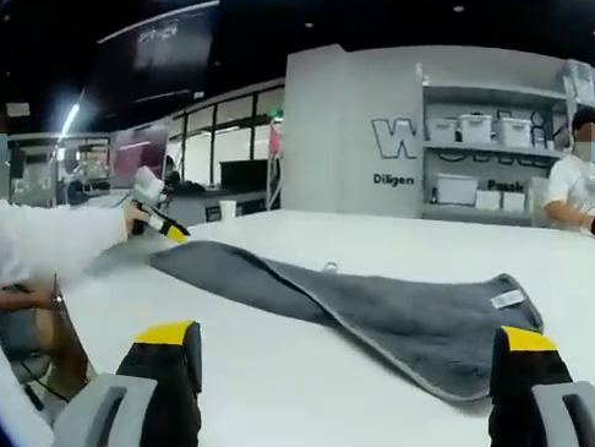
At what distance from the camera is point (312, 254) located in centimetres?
63.3

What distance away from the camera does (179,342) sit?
0.284 feet

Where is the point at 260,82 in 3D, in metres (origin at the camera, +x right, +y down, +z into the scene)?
(-0.709, -2.358, 3.917)

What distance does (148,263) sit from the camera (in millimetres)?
533

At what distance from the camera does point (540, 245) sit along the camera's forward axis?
1.841 ft

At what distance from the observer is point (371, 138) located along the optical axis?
2.753 metres

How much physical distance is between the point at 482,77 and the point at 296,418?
324.9 cm

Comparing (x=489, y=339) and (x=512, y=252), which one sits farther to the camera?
(x=512, y=252)

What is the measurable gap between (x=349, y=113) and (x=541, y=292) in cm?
291.5

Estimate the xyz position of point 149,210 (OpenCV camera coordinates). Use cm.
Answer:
(-33.5, -2.6, 51.7)

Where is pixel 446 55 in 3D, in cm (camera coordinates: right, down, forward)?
(163.6, -194.2, 215.1)

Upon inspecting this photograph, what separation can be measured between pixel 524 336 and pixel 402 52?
330.9 centimetres

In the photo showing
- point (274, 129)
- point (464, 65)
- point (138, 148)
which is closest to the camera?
point (138, 148)

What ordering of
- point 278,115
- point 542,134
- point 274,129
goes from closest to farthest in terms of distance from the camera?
1. point 542,134
2. point 274,129
3. point 278,115

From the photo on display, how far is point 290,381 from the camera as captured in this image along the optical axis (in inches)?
8.54

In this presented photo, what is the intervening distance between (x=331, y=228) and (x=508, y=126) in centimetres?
189.5

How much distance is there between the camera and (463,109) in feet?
7.090

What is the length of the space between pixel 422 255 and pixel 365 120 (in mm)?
2556

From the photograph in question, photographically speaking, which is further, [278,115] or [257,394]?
[278,115]

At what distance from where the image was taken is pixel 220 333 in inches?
11.67

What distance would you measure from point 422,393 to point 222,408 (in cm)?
17.8

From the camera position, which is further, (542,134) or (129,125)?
(542,134)

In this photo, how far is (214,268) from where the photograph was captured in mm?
492
